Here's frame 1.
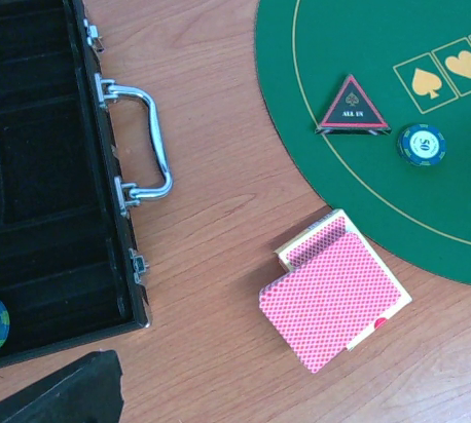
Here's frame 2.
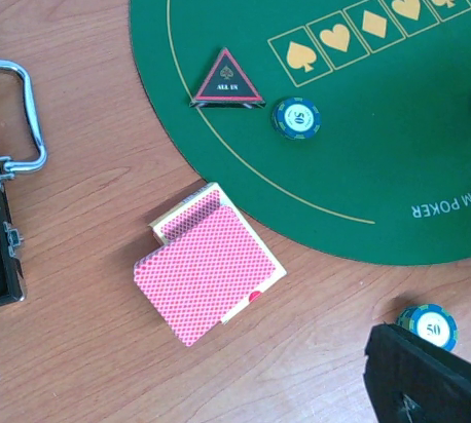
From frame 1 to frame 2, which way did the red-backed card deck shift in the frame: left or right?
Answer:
left
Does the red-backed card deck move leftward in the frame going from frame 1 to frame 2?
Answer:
yes
